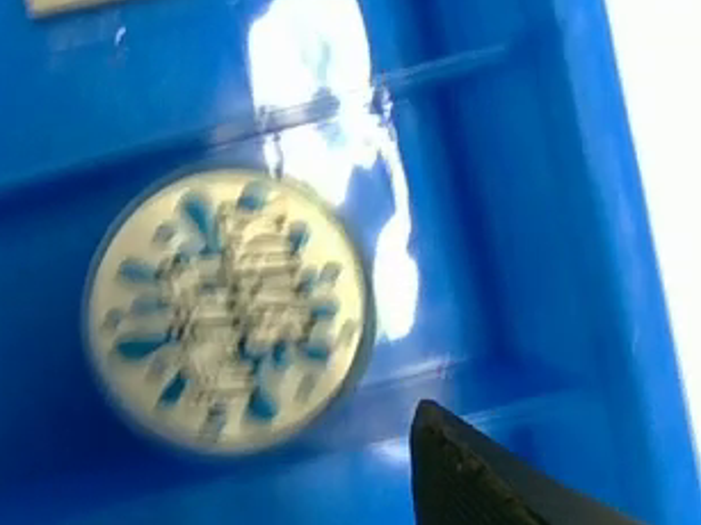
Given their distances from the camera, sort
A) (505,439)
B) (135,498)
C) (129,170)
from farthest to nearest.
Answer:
(505,439) → (129,170) → (135,498)

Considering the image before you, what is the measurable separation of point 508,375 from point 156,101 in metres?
0.125

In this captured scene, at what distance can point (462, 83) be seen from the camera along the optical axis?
0.254m

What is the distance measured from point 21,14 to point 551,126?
0.489 feet

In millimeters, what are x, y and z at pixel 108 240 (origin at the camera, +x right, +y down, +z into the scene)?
(-52, -5, 186)

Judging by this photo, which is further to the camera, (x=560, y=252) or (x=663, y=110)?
(x=663, y=110)

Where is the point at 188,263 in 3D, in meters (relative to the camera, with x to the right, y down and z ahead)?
(-0.035, 0.000, 0.189)

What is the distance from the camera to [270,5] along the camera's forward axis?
0.259 metres

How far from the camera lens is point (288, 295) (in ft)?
0.633

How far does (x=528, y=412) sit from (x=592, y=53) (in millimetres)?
82

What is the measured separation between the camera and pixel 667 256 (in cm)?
28.5

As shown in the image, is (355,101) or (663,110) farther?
(663,110)

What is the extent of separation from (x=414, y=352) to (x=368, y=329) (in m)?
0.076

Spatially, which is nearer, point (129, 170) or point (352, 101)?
point (129, 170)

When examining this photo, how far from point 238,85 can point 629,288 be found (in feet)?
0.407

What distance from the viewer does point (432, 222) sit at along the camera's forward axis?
269 mm

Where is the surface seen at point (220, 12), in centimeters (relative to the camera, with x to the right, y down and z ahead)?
(-3.8, -7.1, 25.7)

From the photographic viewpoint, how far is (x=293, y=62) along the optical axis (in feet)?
0.855

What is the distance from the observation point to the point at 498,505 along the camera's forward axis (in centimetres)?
10.4

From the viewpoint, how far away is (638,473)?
0.202m

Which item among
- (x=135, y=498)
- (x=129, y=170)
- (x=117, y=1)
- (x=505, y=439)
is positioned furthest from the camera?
(x=505, y=439)

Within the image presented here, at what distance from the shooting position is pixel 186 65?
0.841ft

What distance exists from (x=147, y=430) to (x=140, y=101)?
0.107 metres
